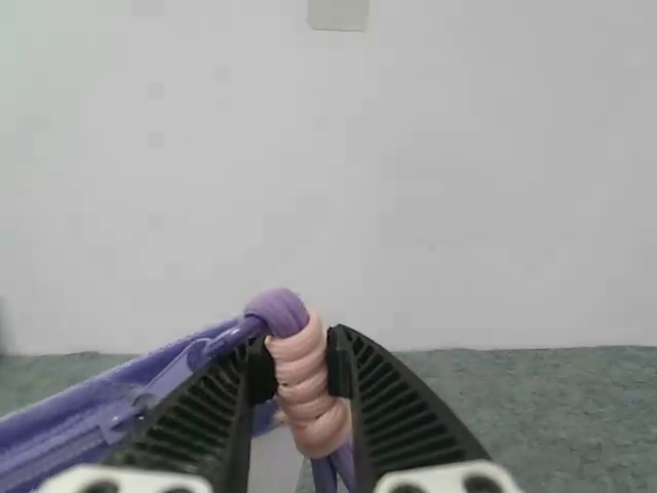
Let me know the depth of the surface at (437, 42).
Approx. 43.4 cm.

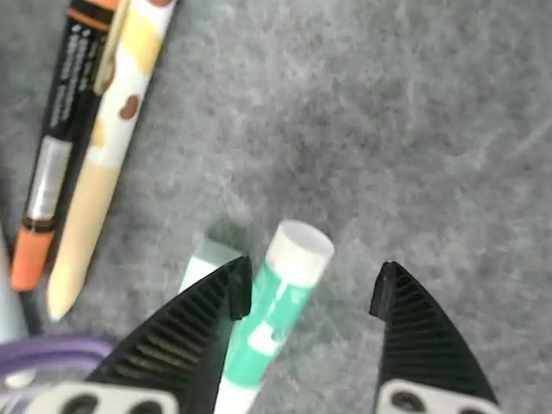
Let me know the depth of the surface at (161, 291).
Approx. 15.1 cm.

